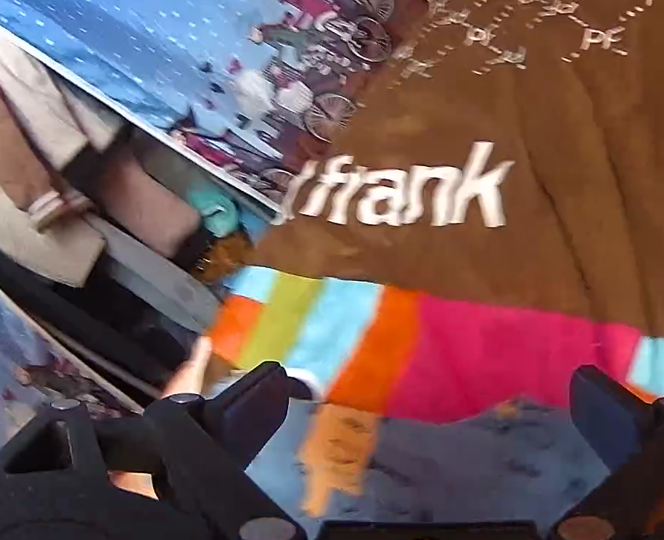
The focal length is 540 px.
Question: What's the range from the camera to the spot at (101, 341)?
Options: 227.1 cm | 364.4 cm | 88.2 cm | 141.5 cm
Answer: 88.2 cm

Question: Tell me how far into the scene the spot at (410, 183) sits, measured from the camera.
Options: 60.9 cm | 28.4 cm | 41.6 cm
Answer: 41.6 cm

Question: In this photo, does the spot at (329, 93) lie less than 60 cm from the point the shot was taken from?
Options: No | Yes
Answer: No

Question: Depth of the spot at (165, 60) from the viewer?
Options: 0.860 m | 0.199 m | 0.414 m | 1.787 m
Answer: 0.860 m

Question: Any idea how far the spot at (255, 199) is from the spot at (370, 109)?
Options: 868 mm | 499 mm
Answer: 499 mm

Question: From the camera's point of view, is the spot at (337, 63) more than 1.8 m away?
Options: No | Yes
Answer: No

